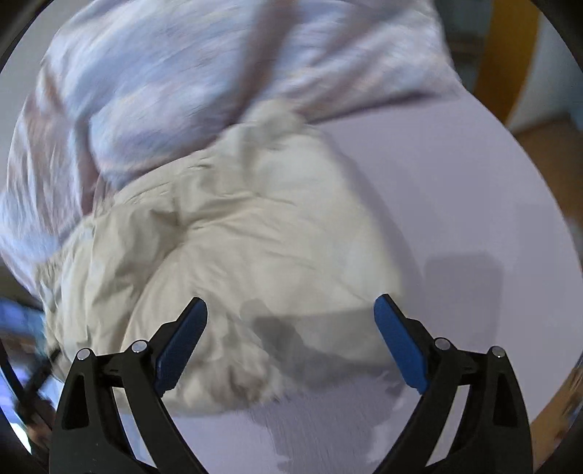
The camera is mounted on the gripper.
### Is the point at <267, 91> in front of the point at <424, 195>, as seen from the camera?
No

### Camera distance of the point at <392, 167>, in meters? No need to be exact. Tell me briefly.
Maybe 0.19 meters.

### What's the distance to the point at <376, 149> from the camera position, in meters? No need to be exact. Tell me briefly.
I'd estimate 0.20 meters.

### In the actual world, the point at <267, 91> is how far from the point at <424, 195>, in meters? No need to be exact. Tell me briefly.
Looks like 0.20 meters.

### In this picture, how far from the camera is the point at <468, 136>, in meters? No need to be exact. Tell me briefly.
About 0.18 meters.

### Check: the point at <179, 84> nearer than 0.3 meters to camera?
Yes

